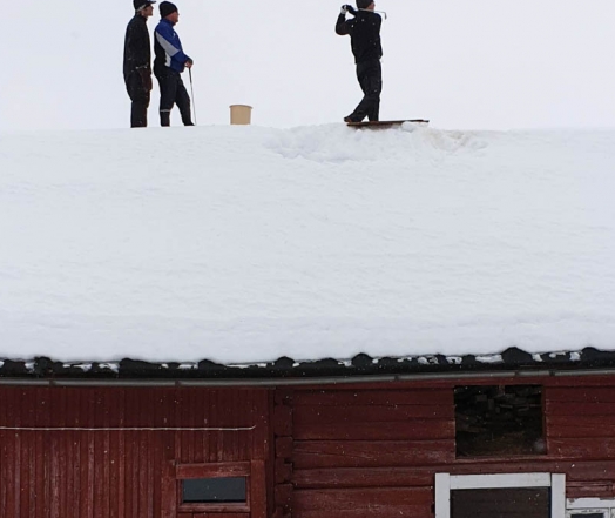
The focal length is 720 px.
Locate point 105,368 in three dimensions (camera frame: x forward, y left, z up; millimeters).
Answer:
(4972, 1392, -753)

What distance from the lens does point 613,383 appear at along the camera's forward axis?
5746 millimetres

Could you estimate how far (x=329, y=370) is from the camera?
16.7 feet

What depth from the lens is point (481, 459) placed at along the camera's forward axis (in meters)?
5.67

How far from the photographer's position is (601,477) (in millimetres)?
5714

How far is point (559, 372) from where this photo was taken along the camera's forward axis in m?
5.26

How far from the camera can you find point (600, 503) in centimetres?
570

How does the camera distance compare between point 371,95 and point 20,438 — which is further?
point 371,95

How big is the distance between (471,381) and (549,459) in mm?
1006

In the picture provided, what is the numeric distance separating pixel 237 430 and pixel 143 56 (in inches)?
211

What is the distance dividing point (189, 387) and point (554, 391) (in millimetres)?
2898

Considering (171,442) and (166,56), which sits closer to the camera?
(171,442)

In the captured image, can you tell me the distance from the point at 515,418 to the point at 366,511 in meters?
1.51

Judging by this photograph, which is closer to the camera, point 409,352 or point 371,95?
point 409,352

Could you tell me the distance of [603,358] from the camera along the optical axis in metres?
5.12

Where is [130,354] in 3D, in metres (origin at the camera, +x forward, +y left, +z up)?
(5.08, 1.24, -0.67)

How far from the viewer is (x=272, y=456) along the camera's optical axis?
219 inches

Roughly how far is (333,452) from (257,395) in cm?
77

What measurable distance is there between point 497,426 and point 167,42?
6147 mm

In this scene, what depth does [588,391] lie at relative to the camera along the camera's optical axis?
5735mm

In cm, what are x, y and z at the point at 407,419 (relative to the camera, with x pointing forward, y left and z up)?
(567, -80, -128)
